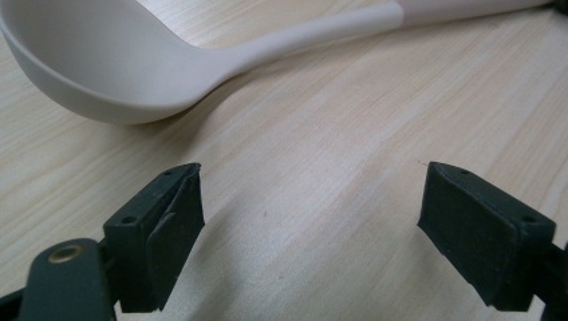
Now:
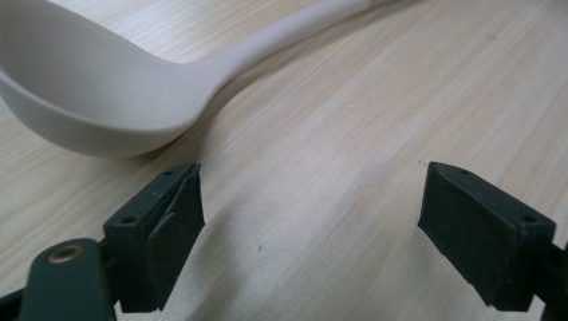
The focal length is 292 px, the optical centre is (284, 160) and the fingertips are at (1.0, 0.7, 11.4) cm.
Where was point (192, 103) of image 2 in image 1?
[196, 86]
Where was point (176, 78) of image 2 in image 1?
[187, 59]
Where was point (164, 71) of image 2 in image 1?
[178, 50]
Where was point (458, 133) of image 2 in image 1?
[456, 116]
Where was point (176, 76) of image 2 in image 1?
[187, 57]
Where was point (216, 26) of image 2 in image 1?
[226, 12]
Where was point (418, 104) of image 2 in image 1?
[419, 88]
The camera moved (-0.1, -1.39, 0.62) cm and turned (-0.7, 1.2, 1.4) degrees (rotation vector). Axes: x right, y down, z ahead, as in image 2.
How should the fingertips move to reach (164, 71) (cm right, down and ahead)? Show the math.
Same point in image 1: (178, 50)
Lens distortion: small
With the camera's turn undone = (178, 50) rotated by (0.7, -1.2, -1.4) degrees = (168, 48)
Shift in y = 48 − 71 = -23 px
Pixels from centre = 48 − 160 = -112 px
Depth = (focal length × move down − pixels from centre × move ahead) ÷ shift = (292 × (-1.39) − (-112) × 0.62) ÷ (-23) = (-405.88 − (-69.44)) ÷ (-23) = -336.44 ÷ (-23) = 14.6 cm
Right of the camera = (x − centre x) × depth ÷ focal length = (164 − 284) × 14.6 ÷ 292 = -6.0 cm
Down from the camera = (y − centre y) × depth ÷ focal length = (71 − 160) × 14.6 ÷ 292 = -4.4 cm
From the fingertips = (right, down, depth) − fingertips = (-6.0, -4.4, 14.6) − (1.0, 0.7, 11.4) = (-7.0, -5.1, 3.2) cm
Between the fingers? no
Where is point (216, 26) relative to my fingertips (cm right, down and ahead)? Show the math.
Same point in image 1: (226, 12)
Lens distortion: small
With the camera's turn undone = (226, 12) rotated by (0.7, -1.2, -1.4) degrees = (216, 8)
Shift in y = 8 − 26 = -18 px
Pixels from centre = 8 − 160 = -152 px
Depth = (focal length × move down − pixels from centre × move ahead) ÷ shift = (292 × (-1.39) − (-152) × 0.62) ÷ (-18) = (-405.88 − (-94.24)) ÷ (-18) = -311.64 ÷ (-18) = 17.3 cm
Right of the camera ≈ -4.1 cm
Down from the camera ≈ -8.1 cm
From the fingertips = (right, down, depth) − fingertips = (-4.1, -8.1, 17.3) − (1.0, 0.7, 11.4) = (-5.1, -8.8, 5.9) cm
Between the fingers? no
